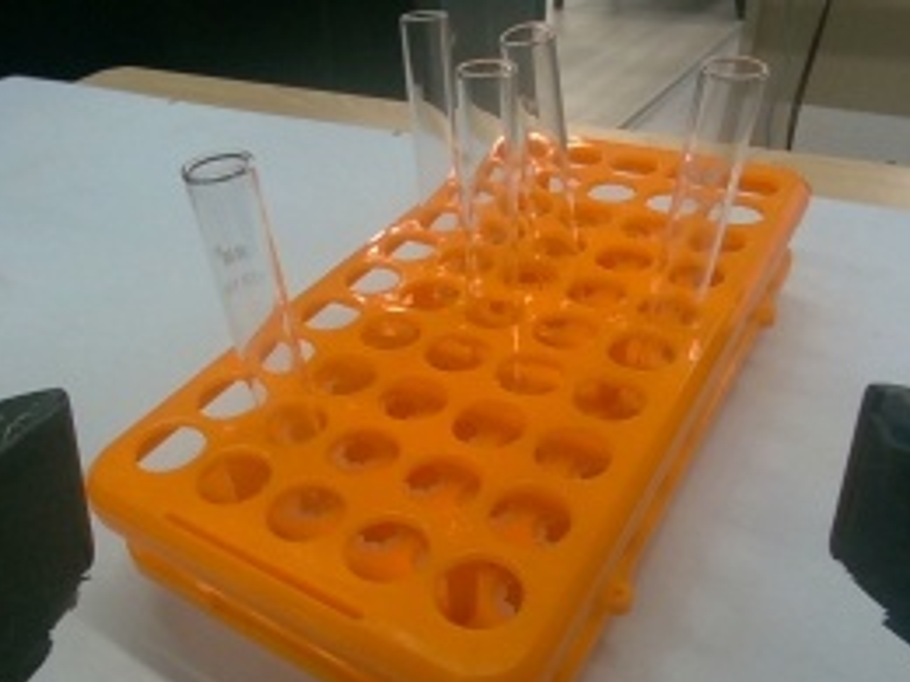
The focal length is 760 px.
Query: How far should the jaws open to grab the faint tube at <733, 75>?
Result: 1.5 centimeters
